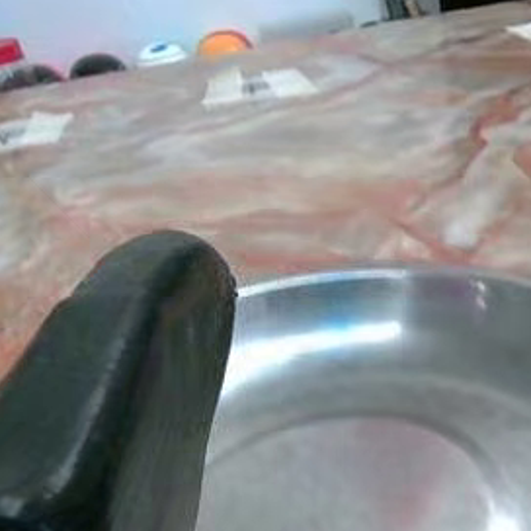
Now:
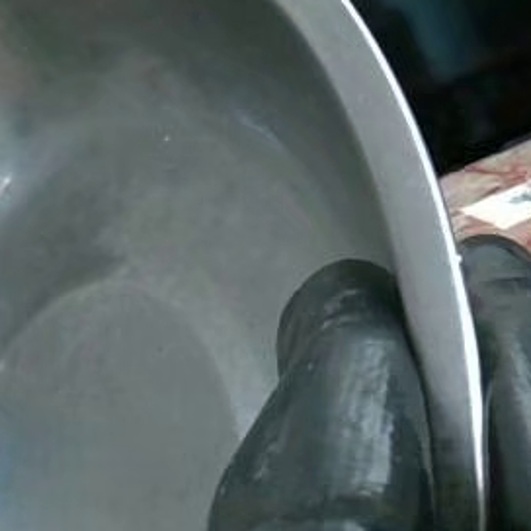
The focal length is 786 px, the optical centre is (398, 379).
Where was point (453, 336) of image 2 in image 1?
moved
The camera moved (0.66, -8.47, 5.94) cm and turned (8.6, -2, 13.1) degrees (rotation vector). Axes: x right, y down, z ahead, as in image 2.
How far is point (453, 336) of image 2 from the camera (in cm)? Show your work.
Match in image 1: it moved, so can't triangulate
Depth by eye ≈ 6.7 cm
